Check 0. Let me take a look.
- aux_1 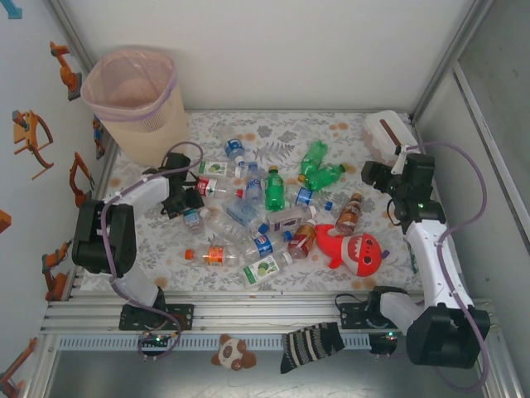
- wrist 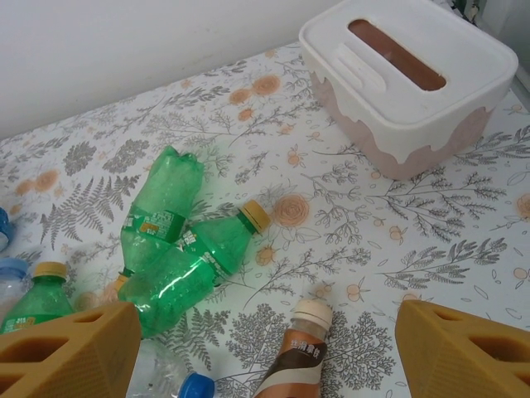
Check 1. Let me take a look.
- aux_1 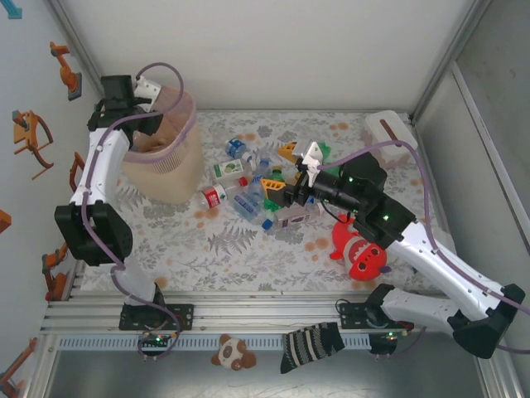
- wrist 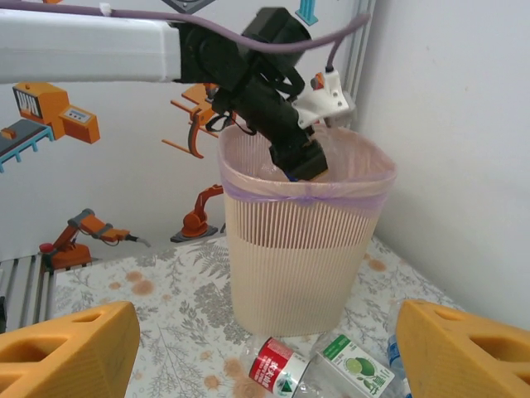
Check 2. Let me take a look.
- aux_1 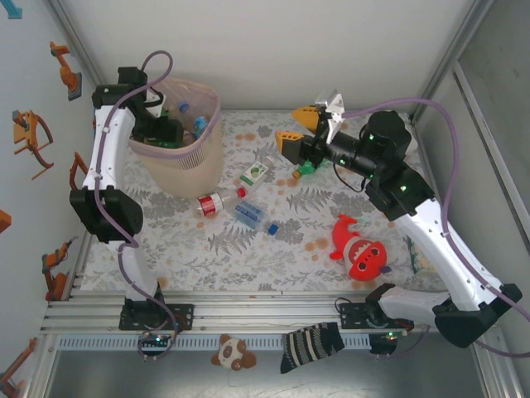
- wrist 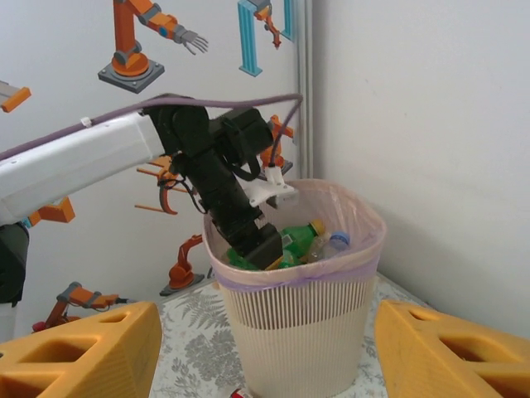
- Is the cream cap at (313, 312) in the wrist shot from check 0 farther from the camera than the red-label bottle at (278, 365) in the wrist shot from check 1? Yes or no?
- No.
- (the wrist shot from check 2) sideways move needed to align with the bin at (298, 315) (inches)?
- 1.6 in to the right.
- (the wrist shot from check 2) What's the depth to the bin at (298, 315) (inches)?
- 16.5 in.
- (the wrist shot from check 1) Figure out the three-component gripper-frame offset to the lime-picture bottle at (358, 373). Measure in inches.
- 5.2 in to the right, then 13.9 in down, then 9.1 in forward.
